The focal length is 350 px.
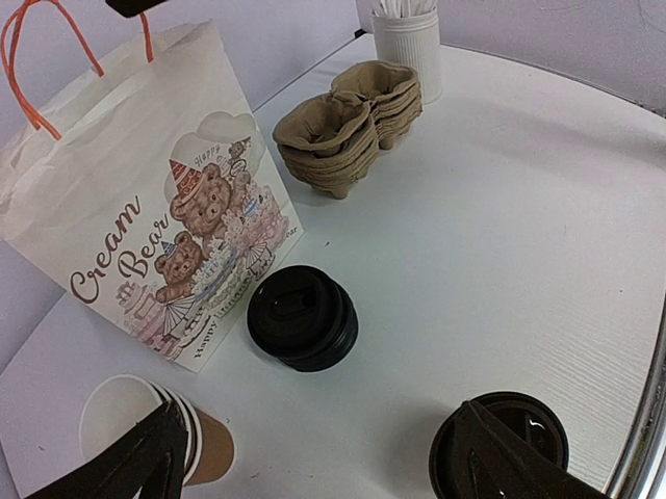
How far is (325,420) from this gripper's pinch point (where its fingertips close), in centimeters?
22.9

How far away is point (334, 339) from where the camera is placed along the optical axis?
298 mm

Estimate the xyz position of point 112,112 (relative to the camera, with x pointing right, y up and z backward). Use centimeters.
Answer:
(-13.2, 8.2, -18.6)

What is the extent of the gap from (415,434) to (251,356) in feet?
0.591

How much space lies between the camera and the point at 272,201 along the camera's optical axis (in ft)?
1.168

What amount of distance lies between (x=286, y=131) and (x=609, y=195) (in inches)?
16.59

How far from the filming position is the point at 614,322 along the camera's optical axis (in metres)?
0.269

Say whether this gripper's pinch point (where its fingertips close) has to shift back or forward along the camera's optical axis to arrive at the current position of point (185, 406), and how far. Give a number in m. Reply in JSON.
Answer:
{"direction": "forward", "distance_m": 0.140}

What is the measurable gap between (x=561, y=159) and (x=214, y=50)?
1.463ft

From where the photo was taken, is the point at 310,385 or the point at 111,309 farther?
the point at 310,385

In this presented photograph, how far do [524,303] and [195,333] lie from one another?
328 mm

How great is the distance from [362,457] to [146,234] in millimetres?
256

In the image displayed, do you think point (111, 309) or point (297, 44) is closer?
point (111, 309)

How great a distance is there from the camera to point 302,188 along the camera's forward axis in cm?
47.6

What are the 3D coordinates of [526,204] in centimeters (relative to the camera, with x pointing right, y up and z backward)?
(24.4, 4.7, -37.8)

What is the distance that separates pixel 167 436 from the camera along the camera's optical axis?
0.080m

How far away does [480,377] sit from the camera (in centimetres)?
28.3

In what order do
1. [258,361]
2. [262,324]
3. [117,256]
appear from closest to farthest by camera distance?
[117,256] → [262,324] → [258,361]

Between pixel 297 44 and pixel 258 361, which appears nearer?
pixel 258 361

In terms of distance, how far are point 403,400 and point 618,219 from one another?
13.36 inches

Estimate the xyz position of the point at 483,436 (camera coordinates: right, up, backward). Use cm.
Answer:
(4.1, -4.9, -7.4)

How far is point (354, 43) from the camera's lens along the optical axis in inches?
29.01

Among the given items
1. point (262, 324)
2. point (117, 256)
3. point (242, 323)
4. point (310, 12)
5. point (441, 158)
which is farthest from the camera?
point (310, 12)

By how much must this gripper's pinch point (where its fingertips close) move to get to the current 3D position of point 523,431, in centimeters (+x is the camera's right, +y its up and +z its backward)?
(11.7, -5.7, -7.0)

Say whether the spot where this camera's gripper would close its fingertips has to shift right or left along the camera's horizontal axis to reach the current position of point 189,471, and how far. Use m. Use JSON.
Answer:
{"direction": "left", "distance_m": 0.094}

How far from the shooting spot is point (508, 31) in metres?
0.567

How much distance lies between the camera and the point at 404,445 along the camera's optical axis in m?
0.265
